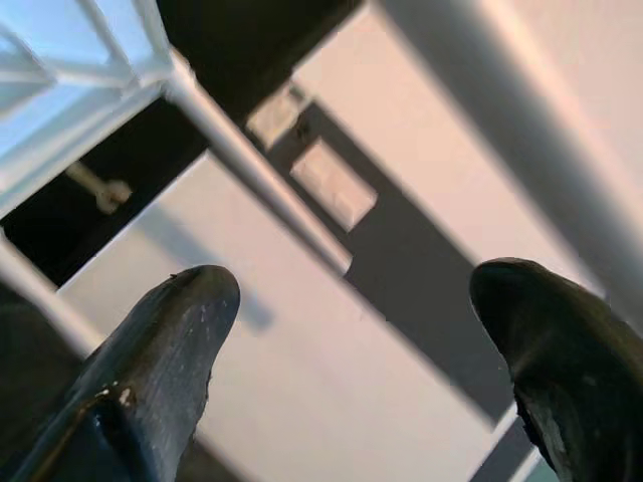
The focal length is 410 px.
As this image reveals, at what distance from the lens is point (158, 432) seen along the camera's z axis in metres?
0.064

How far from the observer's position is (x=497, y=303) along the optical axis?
0.085 m

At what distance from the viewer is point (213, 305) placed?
0.276ft

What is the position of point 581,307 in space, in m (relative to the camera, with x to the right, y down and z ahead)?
(0.046, 0.013, 0.073)

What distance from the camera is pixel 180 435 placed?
0.072 meters

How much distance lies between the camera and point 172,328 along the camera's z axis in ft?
0.226

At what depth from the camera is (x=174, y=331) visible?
6.9 cm

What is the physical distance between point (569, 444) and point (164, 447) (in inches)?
2.58

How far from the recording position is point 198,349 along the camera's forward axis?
7.8 centimetres

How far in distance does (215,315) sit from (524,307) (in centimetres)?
6.3

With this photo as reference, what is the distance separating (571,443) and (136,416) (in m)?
0.067

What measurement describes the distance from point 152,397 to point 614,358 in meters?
0.071

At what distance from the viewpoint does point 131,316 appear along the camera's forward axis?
0.231 feet

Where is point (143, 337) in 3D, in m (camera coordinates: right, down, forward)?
(-0.028, 0.016, 0.063)

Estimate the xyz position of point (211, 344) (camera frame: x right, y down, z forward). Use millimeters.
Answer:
(-23, 23, 85)

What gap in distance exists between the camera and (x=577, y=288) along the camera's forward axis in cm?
7.8
